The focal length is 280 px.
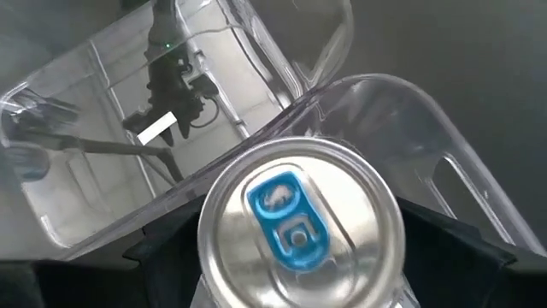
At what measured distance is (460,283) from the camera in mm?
69

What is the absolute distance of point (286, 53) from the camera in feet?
0.735

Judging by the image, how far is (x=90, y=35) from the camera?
23.3 centimetres

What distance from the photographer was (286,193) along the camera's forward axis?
7.9 cm

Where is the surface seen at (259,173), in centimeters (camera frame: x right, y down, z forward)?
(-0.4, 0.5, 8.1)

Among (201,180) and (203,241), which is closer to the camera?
(203,241)

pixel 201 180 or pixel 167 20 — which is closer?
pixel 201 180

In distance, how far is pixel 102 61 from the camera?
0.230 meters

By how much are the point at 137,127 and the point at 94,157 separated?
43mm

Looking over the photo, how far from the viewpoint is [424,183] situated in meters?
0.209

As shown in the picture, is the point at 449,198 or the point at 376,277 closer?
the point at 376,277

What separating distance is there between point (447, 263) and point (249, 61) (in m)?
0.196

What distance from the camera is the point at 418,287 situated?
85mm

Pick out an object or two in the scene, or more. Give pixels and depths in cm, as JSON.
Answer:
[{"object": "can", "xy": [297, 224], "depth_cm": 7.7}]

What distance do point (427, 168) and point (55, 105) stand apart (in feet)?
1.002

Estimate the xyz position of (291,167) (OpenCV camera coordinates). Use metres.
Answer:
(0.005, 0.003, 0.082)

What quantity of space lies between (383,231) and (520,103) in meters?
0.219

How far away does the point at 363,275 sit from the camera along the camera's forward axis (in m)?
0.075
